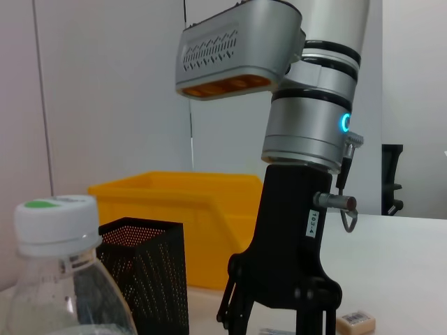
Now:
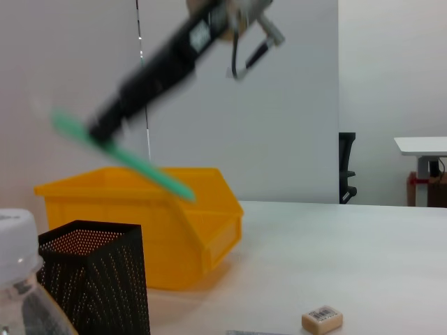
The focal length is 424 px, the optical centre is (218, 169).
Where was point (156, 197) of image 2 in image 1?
[198, 199]
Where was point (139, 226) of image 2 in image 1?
[181, 224]
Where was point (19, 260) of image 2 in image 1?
[84, 236]
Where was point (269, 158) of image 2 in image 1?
hidden
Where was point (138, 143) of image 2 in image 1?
[183, 150]
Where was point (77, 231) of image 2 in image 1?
[126, 227]
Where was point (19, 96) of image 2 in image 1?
[77, 104]
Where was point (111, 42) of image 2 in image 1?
[160, 54]
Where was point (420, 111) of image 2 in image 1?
out of view
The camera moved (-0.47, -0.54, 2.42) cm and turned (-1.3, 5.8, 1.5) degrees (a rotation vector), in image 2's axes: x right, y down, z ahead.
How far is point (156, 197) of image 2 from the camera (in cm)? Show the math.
Match in image 1: (198, 199)
Lens distortion: small
With the camera's turn undone = (198, 199) rotated by (1.3, -5.8, -1.5) degrees = (155, 191)
Disparity in y = 191 - 197 = -6 px, too small to triangulate
Depth ≈ 45.4 cm
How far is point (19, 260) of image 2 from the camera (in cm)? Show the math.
Match in image 1: (84, 236)
Lens distortion: small
With the camera's turn undone = (84, 236) rotated by (1.3, -5.8, -1.5) degrees = (37, 233)
Disparity in y = 233 - 260 = -27 px
Pixels from centre = 233 - 169 = 64 px
Depth = (focal length × move down - pixels from centre × move ahead) / disparity = (424 × (-0.54) - 64 × 2.42) / (-27) = (-228.96 - 154.88) / (-27) = -383.84 / (-27) = 14.2 cm
